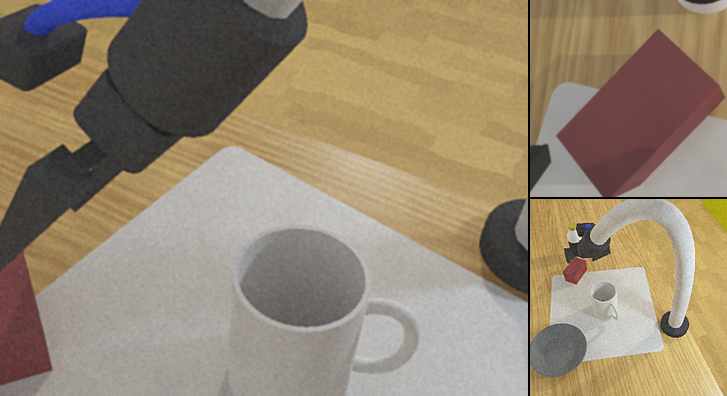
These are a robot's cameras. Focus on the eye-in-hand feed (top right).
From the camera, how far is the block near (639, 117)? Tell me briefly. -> Roughly 14.8 centimetres.
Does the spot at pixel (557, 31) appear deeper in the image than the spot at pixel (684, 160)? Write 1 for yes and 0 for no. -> 1
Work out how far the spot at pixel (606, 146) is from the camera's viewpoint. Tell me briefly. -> Approximately 15.4 centimetres.
